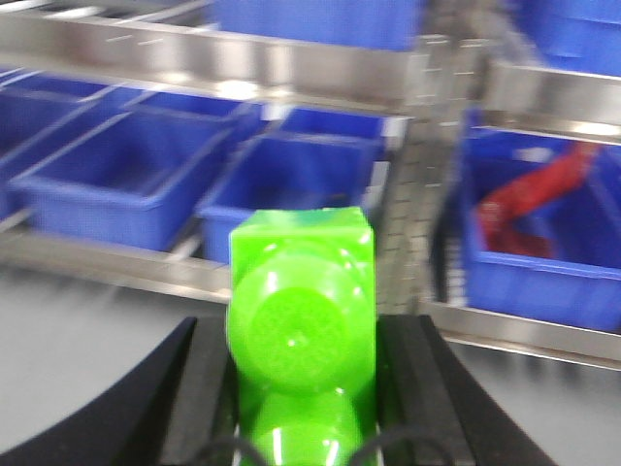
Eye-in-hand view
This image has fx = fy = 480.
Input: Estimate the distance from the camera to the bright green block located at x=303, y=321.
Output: 0.3 feet
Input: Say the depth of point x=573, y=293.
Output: 3.5 feet
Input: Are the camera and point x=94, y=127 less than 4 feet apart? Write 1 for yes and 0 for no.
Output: 0
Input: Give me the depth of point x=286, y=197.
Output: 5.1 feet
